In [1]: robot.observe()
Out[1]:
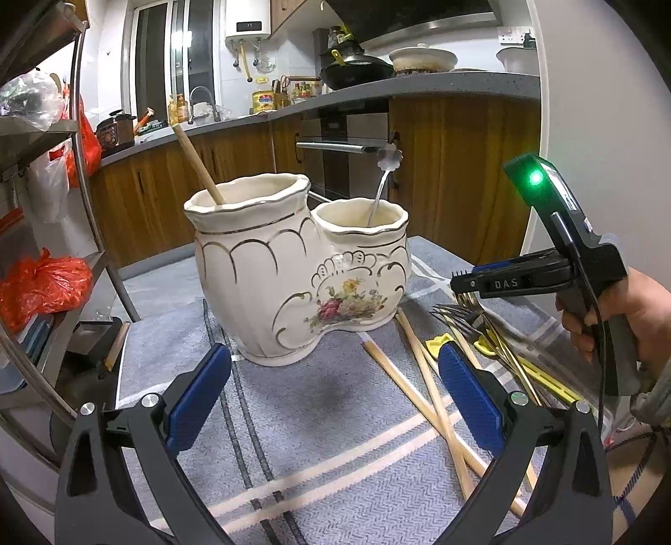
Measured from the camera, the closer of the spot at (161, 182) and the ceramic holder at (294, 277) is the ceramic holder at (294, 277).
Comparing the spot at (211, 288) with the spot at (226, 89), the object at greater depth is the spot at (226, 89).
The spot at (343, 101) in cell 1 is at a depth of 65 cm.
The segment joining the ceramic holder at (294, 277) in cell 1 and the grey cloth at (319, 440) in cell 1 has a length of 11 cm.
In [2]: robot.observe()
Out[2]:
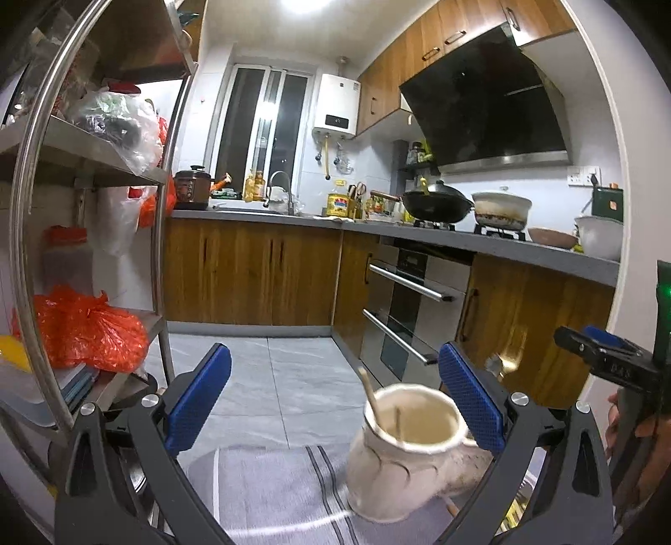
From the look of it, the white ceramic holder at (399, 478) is 14 cm from the camera.
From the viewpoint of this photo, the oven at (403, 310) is 95 cm away.
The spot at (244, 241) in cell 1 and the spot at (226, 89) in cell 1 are 212 cm apart.
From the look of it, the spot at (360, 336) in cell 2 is 131 cm from the camera.
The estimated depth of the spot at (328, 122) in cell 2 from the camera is 179 cm.
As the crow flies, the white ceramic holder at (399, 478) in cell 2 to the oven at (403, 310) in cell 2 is 83 cm.
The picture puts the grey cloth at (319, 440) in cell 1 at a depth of 14 cm.
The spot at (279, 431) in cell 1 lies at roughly 15 cm from the camera.
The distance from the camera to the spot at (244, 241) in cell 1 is 14 cm.
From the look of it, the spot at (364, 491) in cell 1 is 11 cm from the camera.
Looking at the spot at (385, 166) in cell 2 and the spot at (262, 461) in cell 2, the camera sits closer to the spot at (262, 461) in cell 2.
